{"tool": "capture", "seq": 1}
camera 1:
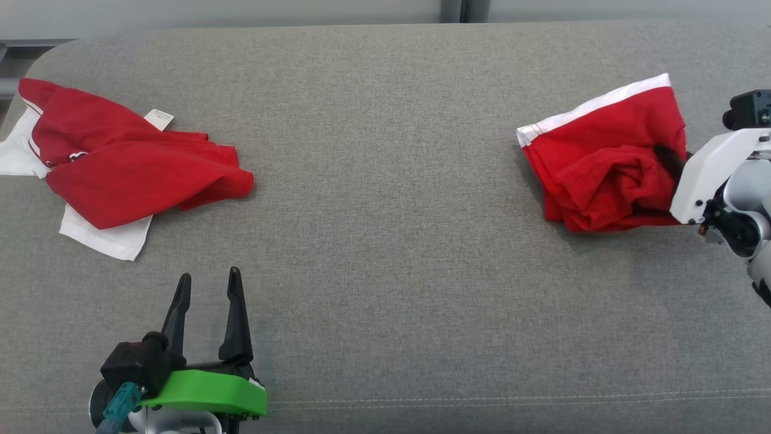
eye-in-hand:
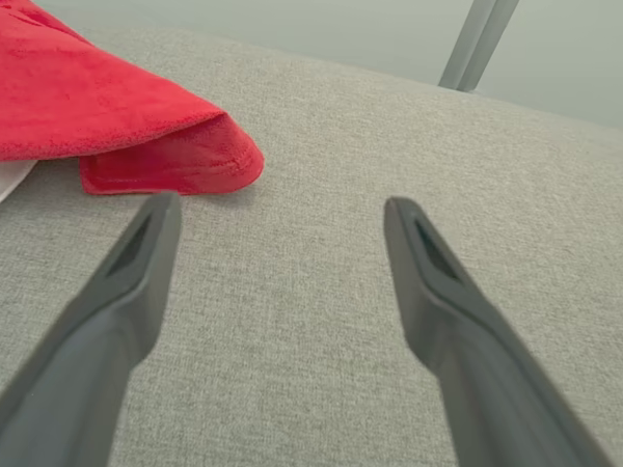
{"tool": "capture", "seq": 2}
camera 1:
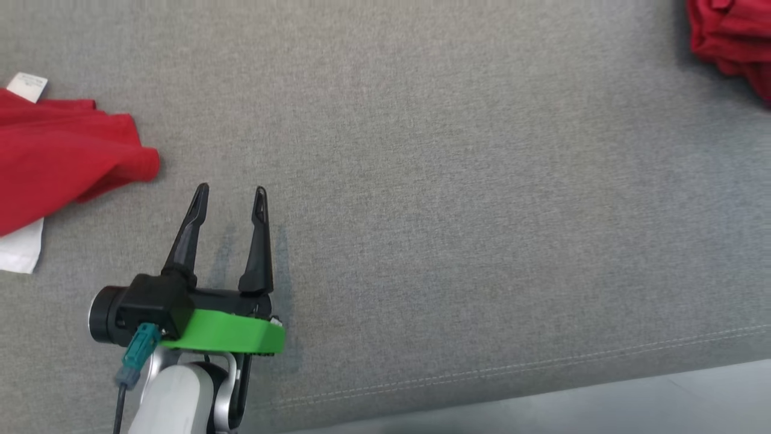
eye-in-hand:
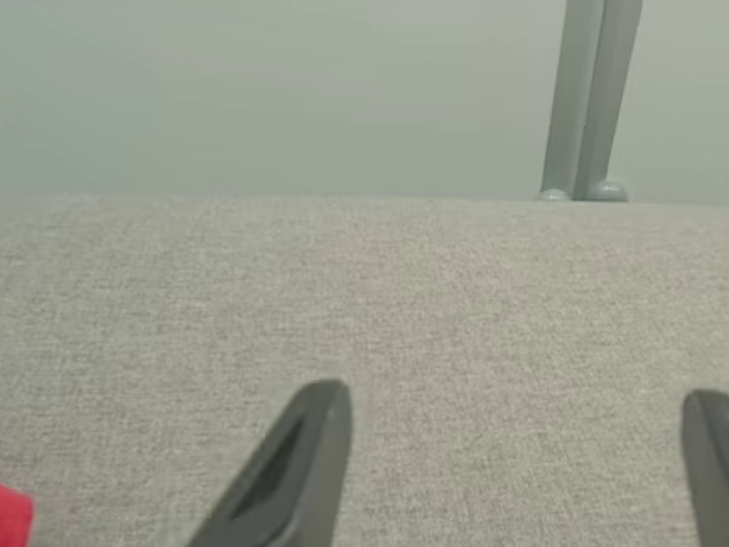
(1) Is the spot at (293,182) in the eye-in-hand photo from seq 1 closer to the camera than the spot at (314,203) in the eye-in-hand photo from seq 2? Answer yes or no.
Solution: Yes.
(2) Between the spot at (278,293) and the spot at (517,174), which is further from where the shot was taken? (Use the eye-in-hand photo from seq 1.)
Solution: The spot at (517,174).
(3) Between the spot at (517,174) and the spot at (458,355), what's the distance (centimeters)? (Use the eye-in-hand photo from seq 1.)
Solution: 30.8 cm.
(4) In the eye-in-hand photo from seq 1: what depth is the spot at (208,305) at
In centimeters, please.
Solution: 21.6 cm.
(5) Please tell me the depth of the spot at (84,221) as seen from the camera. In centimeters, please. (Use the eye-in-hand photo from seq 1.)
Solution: 22.8 cm.
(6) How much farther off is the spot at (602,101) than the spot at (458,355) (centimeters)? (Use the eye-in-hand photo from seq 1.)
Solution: 73.7 cm.
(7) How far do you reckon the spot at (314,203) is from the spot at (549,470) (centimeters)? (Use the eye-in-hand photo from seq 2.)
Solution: 21.2 cm.
